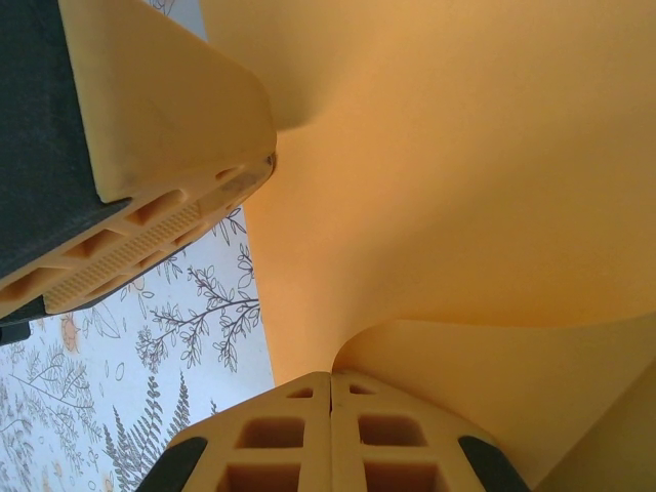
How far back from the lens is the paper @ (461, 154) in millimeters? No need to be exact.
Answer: Around 71 millimetres
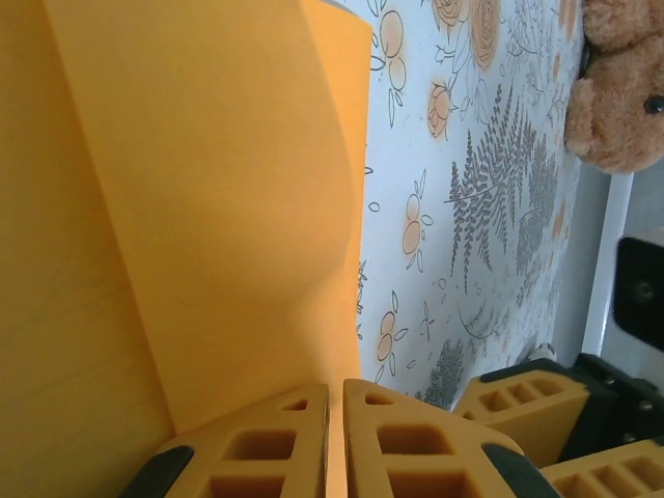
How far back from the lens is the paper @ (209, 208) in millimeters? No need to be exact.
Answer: Around 65 millimetres
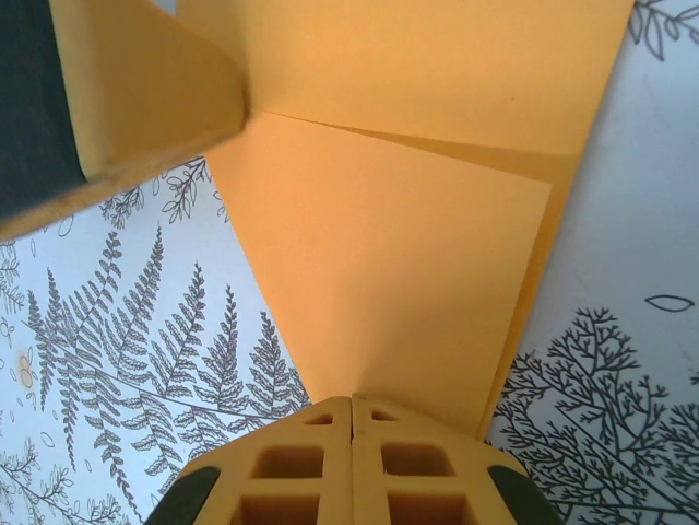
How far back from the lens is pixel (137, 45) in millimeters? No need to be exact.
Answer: Around 67 millimetres
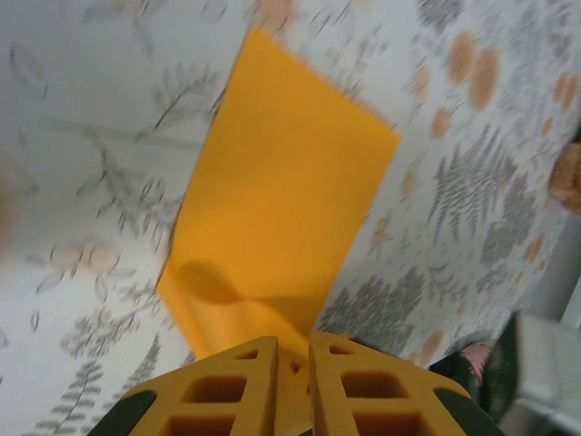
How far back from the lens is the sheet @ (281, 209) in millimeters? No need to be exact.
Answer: Around 154 millimetres
